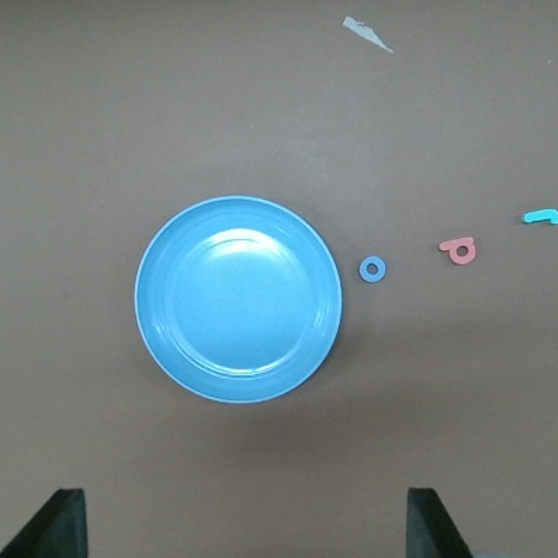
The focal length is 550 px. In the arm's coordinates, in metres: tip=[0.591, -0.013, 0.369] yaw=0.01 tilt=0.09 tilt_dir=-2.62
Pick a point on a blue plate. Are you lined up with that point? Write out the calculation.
Blue plate: at (239, 281)
Where the gripper would land: (301, 308)
Error right in the picture ≈ -0.060 m
Error up in the picture ≈ 0.027 m
Picture right, in the arm's axes = (cos(yaw), sin(yaw)) = (cos(0.01), sin(0.01)) = (1.000, 0.010)
Picture up, in the arm's axes = (-sin(yaw), cos(yaw)) = (-0.010, 1.000)
Move = error right · picture right + error up · picture up = -0.060 · (1.000, 0.010) + 0.027 · (-0.010, 1.000) = (-0.060, 0.026) m
Target = tip + move = (0.591, -0.013) + (-0.060, 0.026) = (0.531, 0.013) m
Distance to move = √((-0.060)² + 0.026²) = 0.065 m
Lined up (within 0.02 m)? 0.065 ≥ 0.02, so no
